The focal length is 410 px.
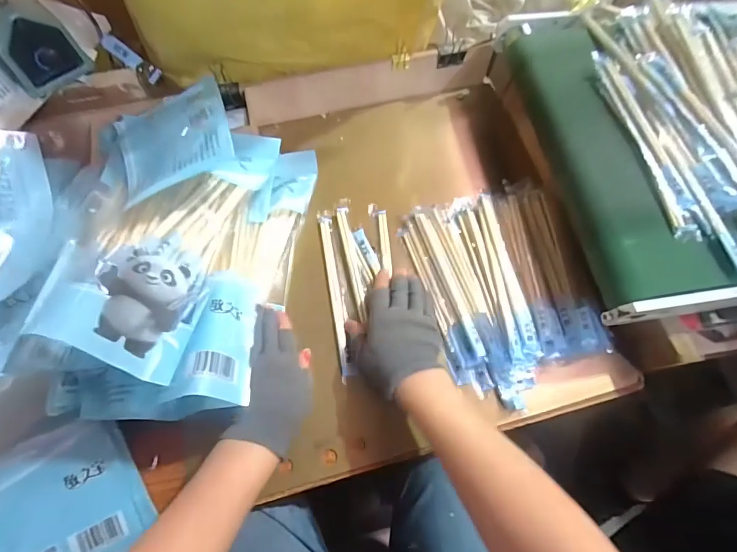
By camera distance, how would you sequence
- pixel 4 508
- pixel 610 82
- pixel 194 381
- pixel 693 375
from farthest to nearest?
pixel 693 375 → pixel 610 82 → pixel 4 508 → pixel 194 381

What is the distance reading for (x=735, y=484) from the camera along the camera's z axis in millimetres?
498

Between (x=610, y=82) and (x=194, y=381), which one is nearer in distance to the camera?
(x=194, y=381)

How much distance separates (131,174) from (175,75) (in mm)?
203

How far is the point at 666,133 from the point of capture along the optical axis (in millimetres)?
456

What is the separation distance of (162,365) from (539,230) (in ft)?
1.511

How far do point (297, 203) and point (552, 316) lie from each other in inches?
13.59

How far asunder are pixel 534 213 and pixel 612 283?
14.5cm

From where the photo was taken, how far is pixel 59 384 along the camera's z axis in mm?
370

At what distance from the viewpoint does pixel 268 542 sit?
42.6cm

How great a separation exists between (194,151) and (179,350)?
7.82 inches

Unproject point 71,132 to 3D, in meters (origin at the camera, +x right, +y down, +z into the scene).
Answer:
(-0.391, -0.189, 0.534)

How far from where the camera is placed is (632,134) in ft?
1.507

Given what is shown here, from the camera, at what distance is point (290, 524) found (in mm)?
449

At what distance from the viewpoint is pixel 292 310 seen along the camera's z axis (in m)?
0.499

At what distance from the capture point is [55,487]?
0.405 meters

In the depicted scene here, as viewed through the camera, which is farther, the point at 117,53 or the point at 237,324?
the point at 117,53

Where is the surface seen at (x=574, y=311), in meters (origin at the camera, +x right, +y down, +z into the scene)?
(0.243, 0.042, 0.478)

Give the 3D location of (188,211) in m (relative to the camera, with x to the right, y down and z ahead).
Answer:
(-0.187, -0.067, 0.422)

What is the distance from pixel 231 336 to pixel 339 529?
0.561m

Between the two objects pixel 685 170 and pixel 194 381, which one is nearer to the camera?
pixel 194 381

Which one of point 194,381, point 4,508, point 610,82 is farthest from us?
point 610,82

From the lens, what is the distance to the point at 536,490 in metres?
0.306
